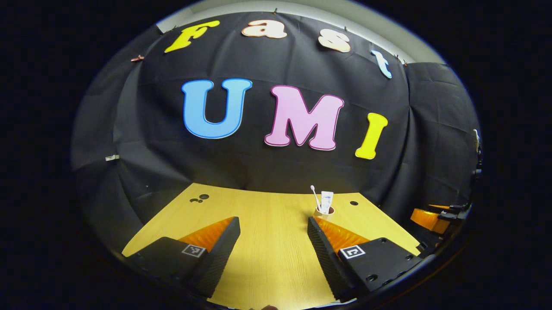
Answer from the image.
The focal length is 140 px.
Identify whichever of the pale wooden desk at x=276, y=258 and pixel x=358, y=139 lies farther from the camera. pixel x=358, y=139
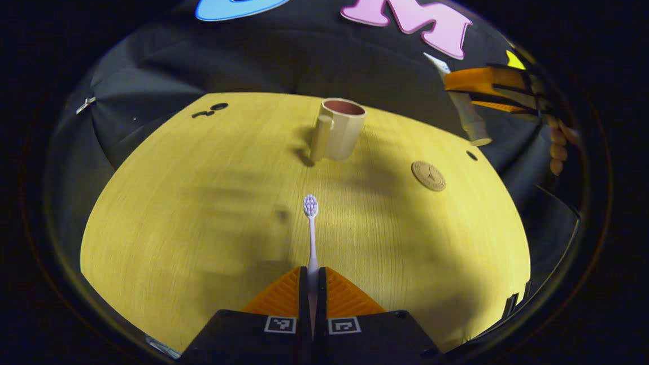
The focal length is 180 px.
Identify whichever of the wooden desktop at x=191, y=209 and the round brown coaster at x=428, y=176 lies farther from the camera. the round brown coaster
